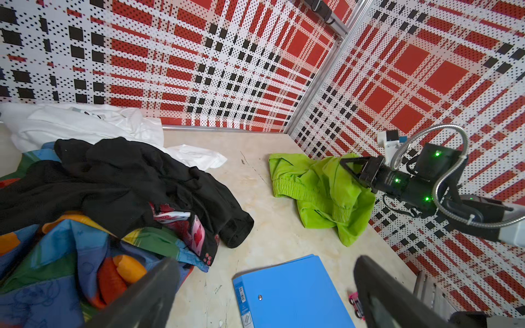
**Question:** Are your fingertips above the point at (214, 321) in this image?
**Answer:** yes

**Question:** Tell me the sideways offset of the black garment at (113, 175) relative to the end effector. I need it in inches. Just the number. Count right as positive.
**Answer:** -6.8

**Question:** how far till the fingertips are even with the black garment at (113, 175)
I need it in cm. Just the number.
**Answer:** 12.4

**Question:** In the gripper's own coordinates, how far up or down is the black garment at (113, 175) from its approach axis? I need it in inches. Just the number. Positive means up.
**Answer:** -0.8

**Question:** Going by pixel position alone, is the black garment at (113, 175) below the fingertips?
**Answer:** no

